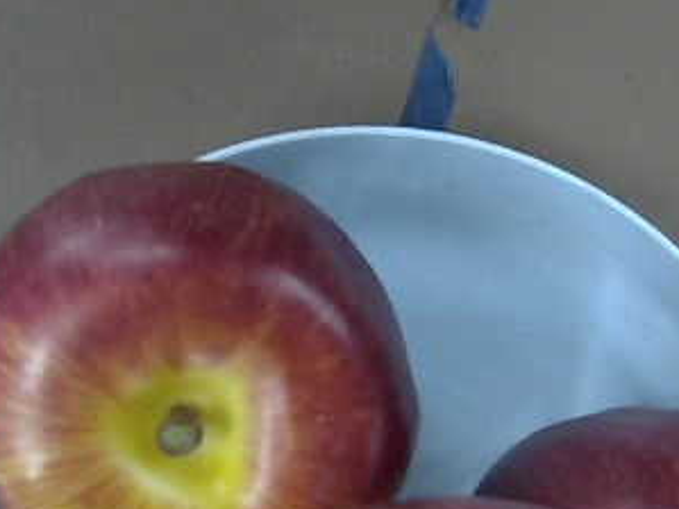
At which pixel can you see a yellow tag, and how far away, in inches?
not found
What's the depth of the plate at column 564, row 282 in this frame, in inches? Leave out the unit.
8.6
